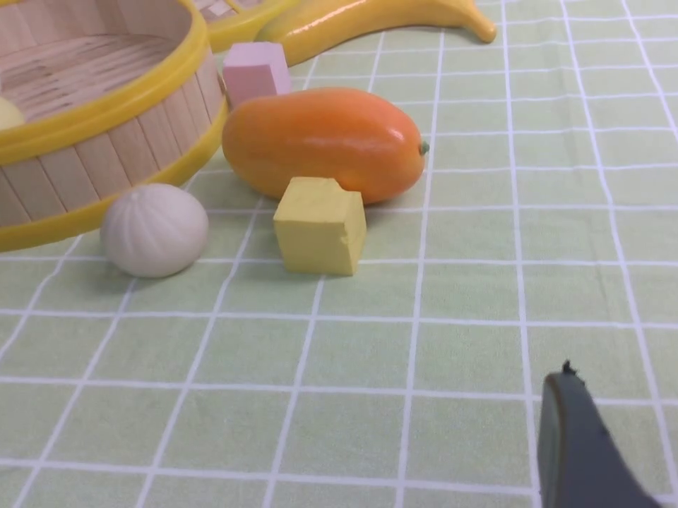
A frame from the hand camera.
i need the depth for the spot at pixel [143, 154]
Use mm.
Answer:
I'd say 375 mm.
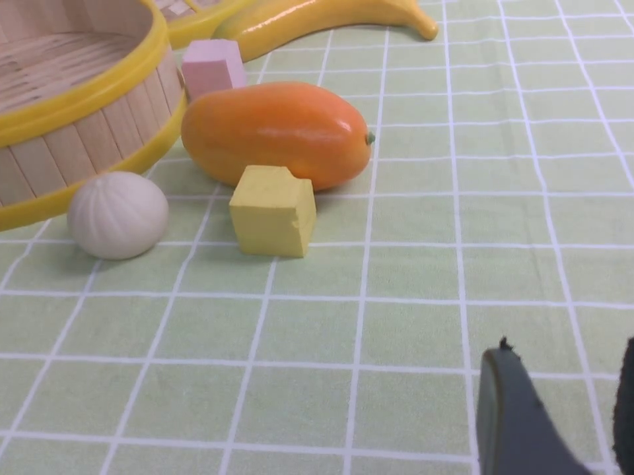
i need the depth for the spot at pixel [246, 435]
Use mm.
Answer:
I'd say 250 mm.
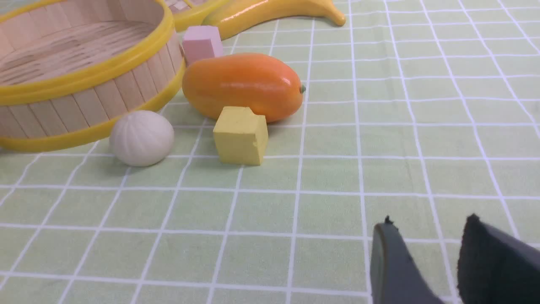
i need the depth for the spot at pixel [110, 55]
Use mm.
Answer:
I'd say 425 mm.
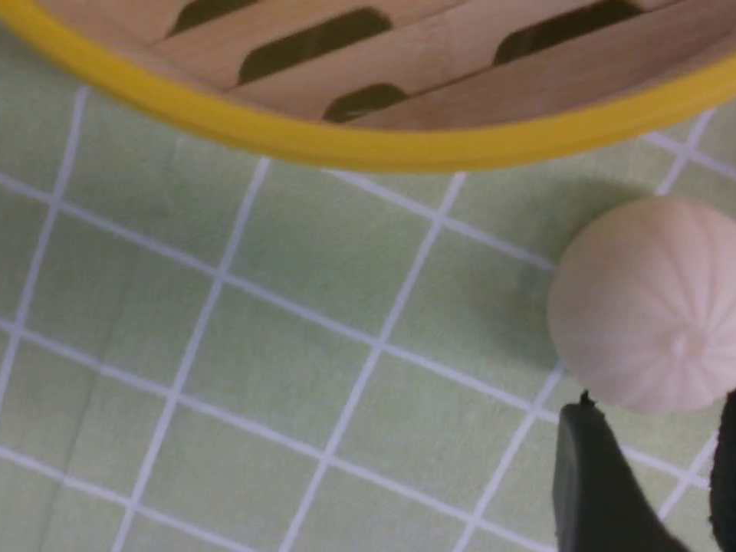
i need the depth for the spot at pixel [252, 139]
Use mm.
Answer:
I'd say 121 mm.
